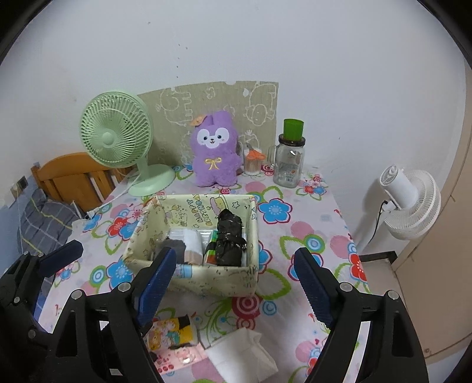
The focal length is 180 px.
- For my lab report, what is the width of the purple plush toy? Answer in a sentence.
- Width-wise, the purple plush toy comes in at 12 cm.
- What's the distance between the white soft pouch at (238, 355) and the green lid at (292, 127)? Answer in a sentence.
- In the real scene, the white soft pouch at (238, 355) and the green lid at (292, 127) are separated by 48 cm, point to point.
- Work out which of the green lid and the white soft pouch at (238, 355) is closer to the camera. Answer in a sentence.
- Of the two, the green lid and the white soft pouch at (238, 355), the one nearest the camera is the white soft pouch.
